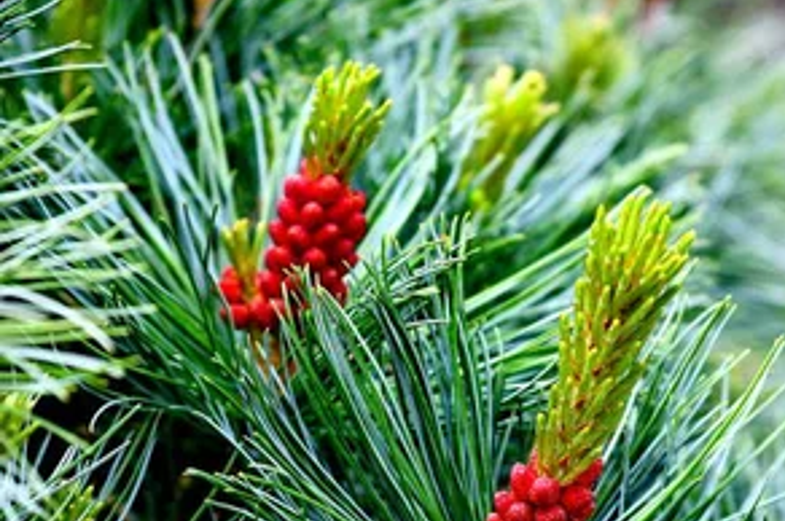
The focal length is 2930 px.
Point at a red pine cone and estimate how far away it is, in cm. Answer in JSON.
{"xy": [299, 245], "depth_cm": 51.7}
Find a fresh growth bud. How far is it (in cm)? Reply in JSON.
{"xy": [590, 385], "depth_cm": 49.1}
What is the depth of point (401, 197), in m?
0.56
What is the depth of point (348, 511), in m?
0.51
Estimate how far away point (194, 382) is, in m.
0.51
